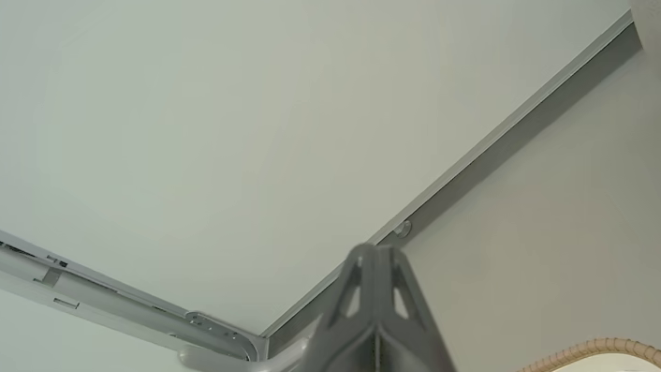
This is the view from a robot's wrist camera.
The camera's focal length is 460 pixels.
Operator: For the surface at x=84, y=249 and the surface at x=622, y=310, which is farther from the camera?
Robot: the surface at x=84, y=249
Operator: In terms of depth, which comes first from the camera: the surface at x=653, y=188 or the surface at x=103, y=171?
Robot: the surface at x=653, y=188
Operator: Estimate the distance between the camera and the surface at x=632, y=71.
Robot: 0.590 metres
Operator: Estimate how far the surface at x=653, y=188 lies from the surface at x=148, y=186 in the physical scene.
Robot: 0.665 metres
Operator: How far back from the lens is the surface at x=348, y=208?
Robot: 0.737 metres
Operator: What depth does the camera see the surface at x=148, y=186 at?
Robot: 0.700 metres
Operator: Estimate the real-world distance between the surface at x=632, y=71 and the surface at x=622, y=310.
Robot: 0.333 metres
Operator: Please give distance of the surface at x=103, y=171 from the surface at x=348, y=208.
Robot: 0.366 metres
